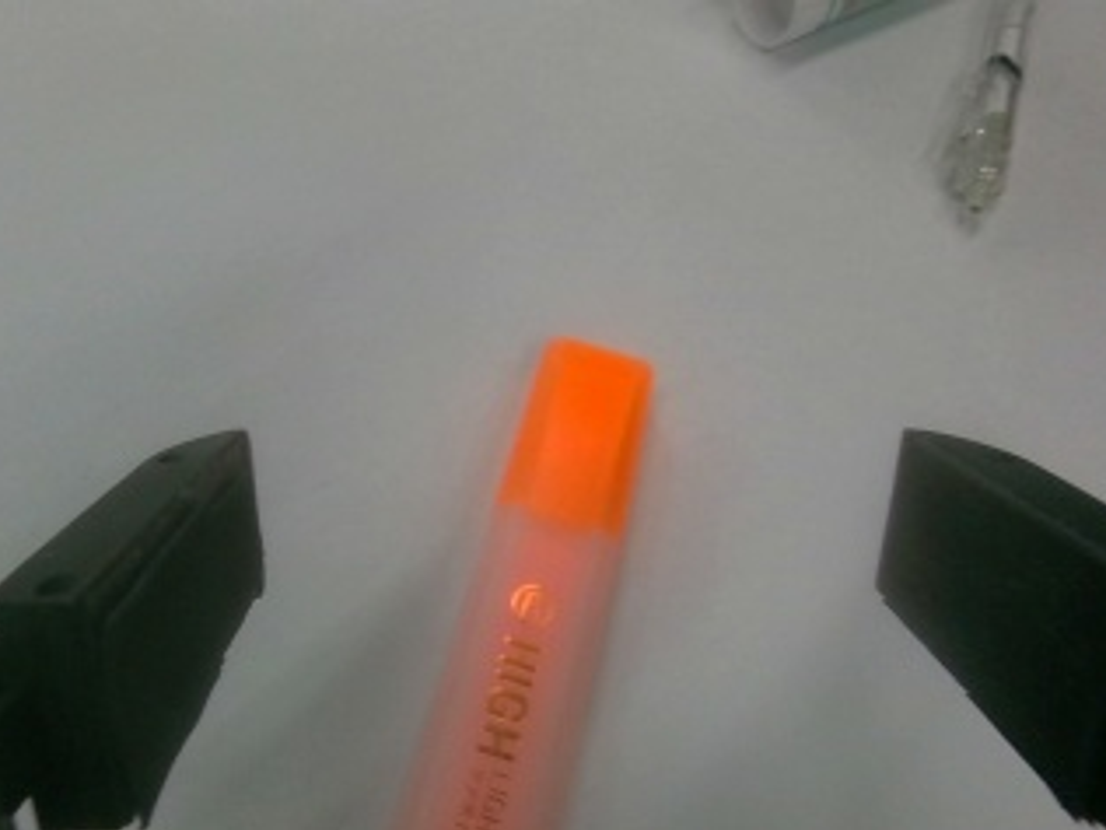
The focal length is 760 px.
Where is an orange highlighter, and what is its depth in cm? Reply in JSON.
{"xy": [495, 761], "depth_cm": 12.3}
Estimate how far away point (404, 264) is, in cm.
18.4
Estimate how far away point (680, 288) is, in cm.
18.7
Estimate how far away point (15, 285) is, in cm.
17.3
